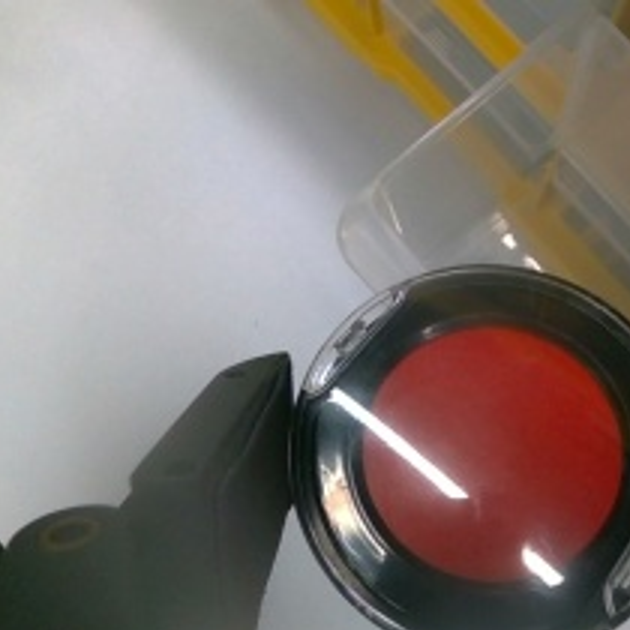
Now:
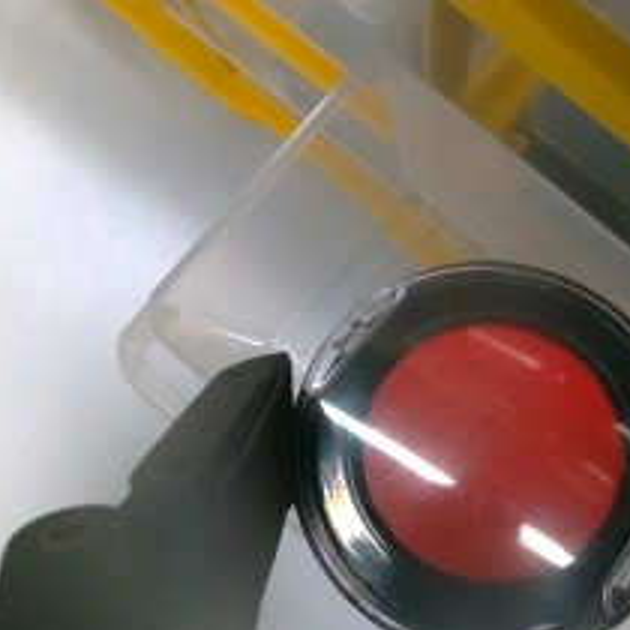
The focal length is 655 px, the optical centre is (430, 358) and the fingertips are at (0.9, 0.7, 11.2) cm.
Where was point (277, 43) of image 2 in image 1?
[448, 2]
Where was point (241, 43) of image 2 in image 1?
[411, 1]
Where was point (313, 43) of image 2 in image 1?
[487, 6]
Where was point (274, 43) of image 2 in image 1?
[445, 2]
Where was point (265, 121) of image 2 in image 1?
[402, 83]
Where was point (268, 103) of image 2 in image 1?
[409, 67]
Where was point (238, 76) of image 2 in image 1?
[385, 36]
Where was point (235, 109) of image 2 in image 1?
[374, 67]
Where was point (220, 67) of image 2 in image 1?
[369, 26]
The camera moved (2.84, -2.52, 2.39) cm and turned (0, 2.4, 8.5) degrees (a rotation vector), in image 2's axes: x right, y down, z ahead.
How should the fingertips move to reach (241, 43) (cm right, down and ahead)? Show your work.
Match in image 1: (411, 1)
Lens distortion: small
Corrected for the turn = (411, 1) rotated by (0, -2.4, -8.5) degrees = (331, 8)
Shift in x = 331 - 241 = 90 px
Pixels from centre = 331 - 430 = -99 px
Depth = (focal length * move right - pixels from centre * move ahead) / shift = (655 * 2.84 - (-99) * 2.39) / 90 = (1860.2 - (-236.61)) / 90 = 2096.81 / 90 = 23.3 cm
Right of the camera = (x - centre x) * depth / focal length = (241 - 430) * 23.3 / 655 = -6.7 cm
Down from the camera = (y - centre y) * depth / focal length = (43 - 358) * 23.3 / 655 = -11.2 cm
Offset = (right, down, depth) - fingertips = (-6.7, -11.2, 23.3) - (0.9, 0.7, 11.2) = (-7.6, -11.9, 12.1) cm
Is that point where the fingertips would close? no
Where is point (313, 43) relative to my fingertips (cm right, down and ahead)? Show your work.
Match in image 1: (487, 6)
Lens distortion: small
Corrected for the turn = (487, 6) rotated by (0, -2.4, -8.5) degrees = (407, 4)
Shift in x = 407 - 313 = 94 px
Pixels from centre = 407 - 430 = -23 px
Depth = (focal length * move right - pixels from centre * move ahead) / shift = (655 * 2.84 - (-23) * 2.39) / 94 = (1860.2 - (-54.97)) / 94 = 1915.17 / 94 = 20.4 cm
Right of the camera = (x - centre x) * depth / focal length = (313 - 430) * 20.4 / 655 = -3.6 cm
Down from the camera = (y - centre y) * depth / focal length = (43 - 358) * 20.4 / 655 = -9.8 cm
Offset = (right, down, depth) - fingertips = (-3.6, -9.8, 20.4) - (0.9, 0.7, 11.2) = (-4.5, -10.5, 9.2) cm
Is that point where the fingertips would close? no
